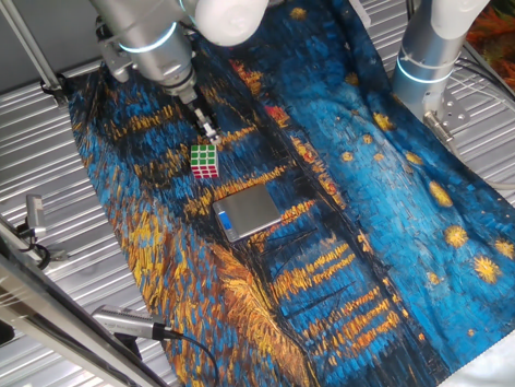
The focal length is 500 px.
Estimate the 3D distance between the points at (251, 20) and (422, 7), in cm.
41.3
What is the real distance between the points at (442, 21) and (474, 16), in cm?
6.7
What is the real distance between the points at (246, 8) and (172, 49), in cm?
18.2
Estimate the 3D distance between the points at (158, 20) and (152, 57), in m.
0.063
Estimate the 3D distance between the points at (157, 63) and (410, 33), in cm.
51.5
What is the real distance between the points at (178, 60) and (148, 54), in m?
0.053
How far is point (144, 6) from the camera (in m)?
0.716
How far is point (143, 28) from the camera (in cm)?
74.7
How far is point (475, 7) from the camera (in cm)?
91.7
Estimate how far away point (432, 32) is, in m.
0.969
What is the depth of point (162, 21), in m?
0.761
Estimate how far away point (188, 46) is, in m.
0.843
